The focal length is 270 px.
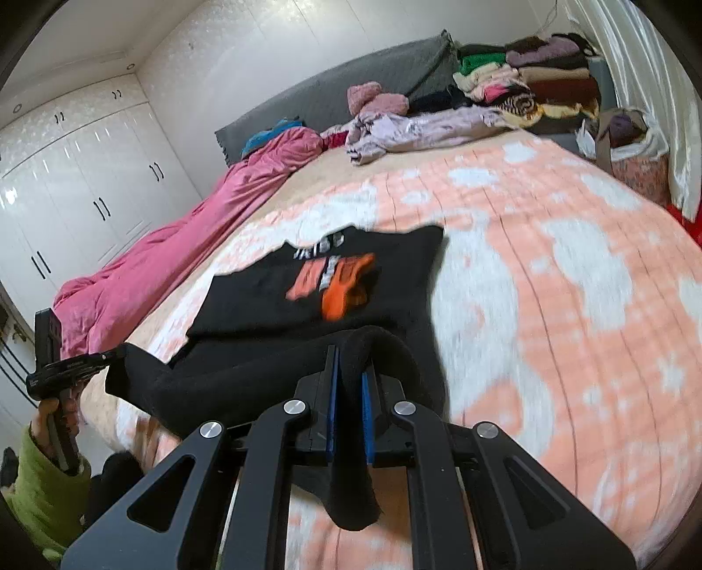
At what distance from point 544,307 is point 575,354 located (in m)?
0.054

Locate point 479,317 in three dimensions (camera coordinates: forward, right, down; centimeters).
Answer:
(21.6, 11.5, 2.5)

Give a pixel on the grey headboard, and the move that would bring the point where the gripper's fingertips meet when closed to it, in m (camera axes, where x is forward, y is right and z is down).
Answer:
(314, 98), offset (1.571, -0.267, -1.511)

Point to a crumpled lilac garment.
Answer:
(417, 130)

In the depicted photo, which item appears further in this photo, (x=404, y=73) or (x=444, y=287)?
(x=404, y=73)

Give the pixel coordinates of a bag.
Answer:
(632,149)

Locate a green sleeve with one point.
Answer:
[40,482]

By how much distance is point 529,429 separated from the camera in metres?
0.131

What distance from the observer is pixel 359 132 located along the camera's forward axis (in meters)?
1.043

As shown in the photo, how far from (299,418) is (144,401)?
307 mm

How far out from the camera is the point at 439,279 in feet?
0.918

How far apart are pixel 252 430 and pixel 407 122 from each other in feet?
3.771

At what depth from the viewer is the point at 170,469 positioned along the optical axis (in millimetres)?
45

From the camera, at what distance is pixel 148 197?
79.41 inches

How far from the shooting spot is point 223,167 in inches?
93.18

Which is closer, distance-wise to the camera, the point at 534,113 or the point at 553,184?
the point at 553,184

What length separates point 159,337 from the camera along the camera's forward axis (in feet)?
1.603

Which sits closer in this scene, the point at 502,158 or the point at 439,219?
the point at 439,219

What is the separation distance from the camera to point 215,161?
2334 mm

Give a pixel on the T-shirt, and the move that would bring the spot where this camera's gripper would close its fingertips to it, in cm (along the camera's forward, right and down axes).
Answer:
(263,298), offset (23.7, -12.1, -2.2)

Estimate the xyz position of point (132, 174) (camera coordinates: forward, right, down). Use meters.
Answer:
(1.812, -2.118, -1.119)

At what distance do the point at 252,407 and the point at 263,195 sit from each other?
44.54 inches
